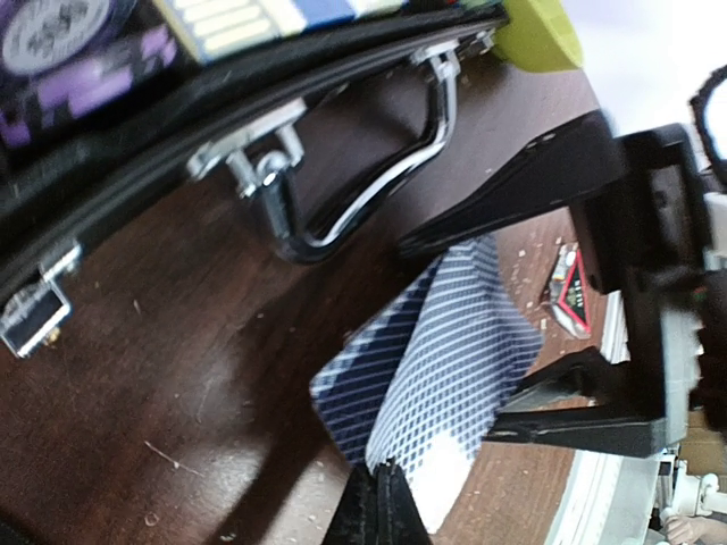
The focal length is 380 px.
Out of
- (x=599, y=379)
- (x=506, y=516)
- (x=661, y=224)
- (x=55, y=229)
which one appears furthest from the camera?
(x=506, y=516)

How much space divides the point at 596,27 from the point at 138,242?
0.618 metres

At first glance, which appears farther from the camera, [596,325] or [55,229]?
[596,325]

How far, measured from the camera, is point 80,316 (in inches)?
2.76

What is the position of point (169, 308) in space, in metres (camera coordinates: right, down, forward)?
(-0.051, 0.006, 0.085)

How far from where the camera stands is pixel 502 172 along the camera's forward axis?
11.0cm

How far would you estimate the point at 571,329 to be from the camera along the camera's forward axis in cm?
23.5

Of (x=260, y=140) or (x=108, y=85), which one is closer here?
(x=108, y=85)

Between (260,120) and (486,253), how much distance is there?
109 millimetres

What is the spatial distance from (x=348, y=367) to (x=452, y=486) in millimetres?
52

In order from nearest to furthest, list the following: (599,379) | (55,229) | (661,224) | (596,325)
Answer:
1. (55,229)
2. (661,224)
3. (599,379)
4. (596,325)

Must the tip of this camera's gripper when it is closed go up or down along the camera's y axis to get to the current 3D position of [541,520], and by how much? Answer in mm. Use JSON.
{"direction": "down", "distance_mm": 101}

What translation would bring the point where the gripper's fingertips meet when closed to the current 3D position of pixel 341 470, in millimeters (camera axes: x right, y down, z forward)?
(-11, 7, 18)

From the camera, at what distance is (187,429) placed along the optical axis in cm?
8.4

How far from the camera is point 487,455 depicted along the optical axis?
164 mm

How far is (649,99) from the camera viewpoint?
43.9 cm

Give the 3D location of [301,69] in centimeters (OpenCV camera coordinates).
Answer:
(-1.7, -4.9, 7.8)

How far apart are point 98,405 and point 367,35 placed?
11.3 cm

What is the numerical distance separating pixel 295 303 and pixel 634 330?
0.386ft

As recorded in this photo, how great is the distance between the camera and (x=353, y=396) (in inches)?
4.12

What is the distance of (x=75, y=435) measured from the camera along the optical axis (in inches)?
2.55

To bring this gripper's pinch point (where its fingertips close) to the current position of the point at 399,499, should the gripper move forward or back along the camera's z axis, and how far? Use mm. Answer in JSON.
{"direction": "back", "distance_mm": 21}

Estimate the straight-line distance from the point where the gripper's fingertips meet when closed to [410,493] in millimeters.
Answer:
21

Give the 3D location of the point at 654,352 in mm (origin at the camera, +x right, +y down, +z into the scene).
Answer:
(93, 23, 102)

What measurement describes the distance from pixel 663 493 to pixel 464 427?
85.5 cm

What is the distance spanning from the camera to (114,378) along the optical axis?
0.242 feet

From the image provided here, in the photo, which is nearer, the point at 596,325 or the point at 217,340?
the point at 217,340
